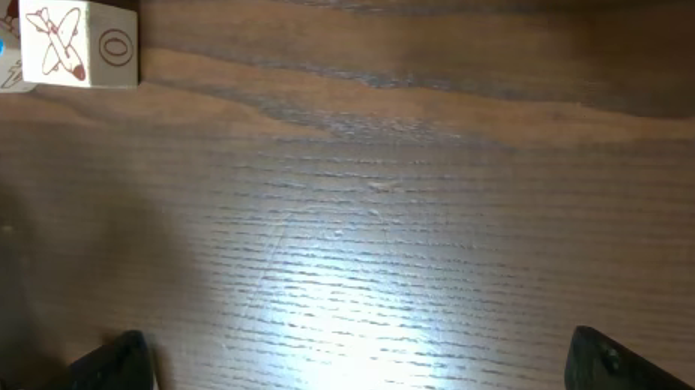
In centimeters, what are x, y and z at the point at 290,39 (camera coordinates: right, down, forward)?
(-2.2, -5.9, 18.6)

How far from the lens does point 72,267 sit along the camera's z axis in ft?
0.758

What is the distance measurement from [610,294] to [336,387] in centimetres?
11.8

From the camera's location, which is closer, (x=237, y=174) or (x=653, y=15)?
(x=653, y=15)

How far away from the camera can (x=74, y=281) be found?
0.232 metres

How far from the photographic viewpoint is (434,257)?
0.192 meters

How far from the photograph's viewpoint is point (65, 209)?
225 millimetres

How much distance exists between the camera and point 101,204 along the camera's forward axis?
0.722ft

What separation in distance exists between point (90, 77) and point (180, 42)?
38 millimetres

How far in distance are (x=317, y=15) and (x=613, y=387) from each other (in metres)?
0.152

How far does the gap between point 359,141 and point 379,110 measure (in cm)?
1.4

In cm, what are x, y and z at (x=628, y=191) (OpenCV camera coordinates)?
(10.0, -0.1, 17.1)

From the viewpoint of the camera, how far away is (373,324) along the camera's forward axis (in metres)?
0.203

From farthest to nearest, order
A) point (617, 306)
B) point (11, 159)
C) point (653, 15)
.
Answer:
point (11, 159) → point (617, 306) → point (653, 15)

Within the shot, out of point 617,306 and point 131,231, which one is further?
point 131,231

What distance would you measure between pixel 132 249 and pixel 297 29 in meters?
0.124

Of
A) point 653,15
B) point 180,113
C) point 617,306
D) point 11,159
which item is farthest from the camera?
point 11,159

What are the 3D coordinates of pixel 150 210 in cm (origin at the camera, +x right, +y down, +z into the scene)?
(-8.7, 0.7, 21.5)

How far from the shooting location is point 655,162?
0.549ft

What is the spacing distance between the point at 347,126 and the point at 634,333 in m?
0.133

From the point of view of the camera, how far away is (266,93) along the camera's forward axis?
7.57 inches

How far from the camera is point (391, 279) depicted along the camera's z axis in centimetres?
19.7

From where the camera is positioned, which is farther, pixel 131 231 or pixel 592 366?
pixel 131 231
